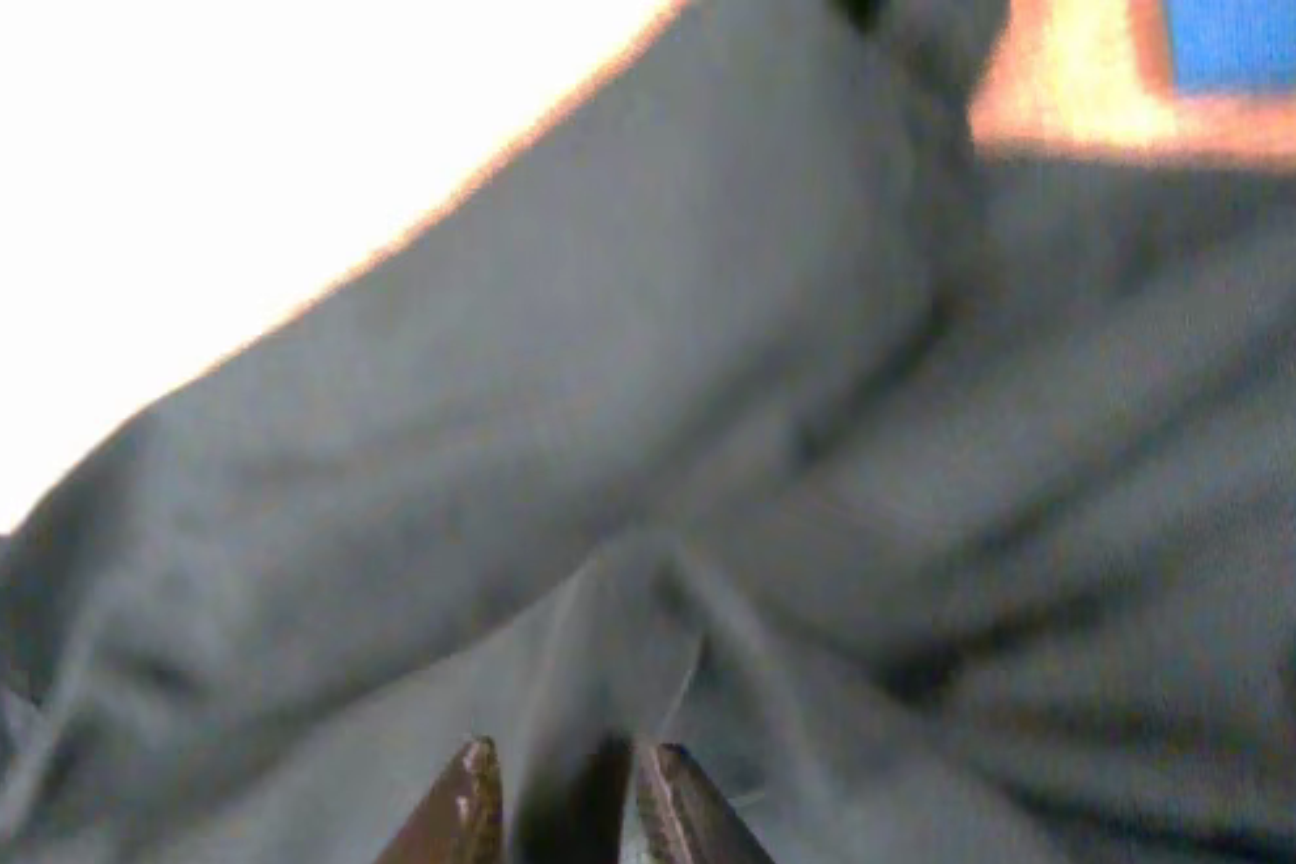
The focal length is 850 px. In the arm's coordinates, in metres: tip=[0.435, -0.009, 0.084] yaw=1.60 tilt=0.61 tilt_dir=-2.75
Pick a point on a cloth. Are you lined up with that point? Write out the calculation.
Cloth: at (849, 456)
Where the gripper would land, going straight down: (684, 693)
Gap right in the image ≈ 0.033 m
Gap up in the image ≈ 0.047 m
Image right, in the arm's axes = (cos(yaw), sin(yaw)) = (cos(1.60), sin(1.60)) = (-0.029, 1.000)
Image up, in the arm's axes = (-sin(yaw), cos(yaw)) = (-1.000, -0.029)
Move = gap right * image right + gap up * image up = 0.033 * (-0.029, 1.000) + 0.047 * (-1.000, -0.029) = (-0.048, 0.032) m
New position = tip + move = (0.435, -0.009) + (-0.048, 0.032) = (0.387, 0.023) m
Length of the move = sqrt((-0.048)^2 + 0.032^2) = 0.058 m
Lined up (within 0.02 m)? 0.058 >= 0.02, so no
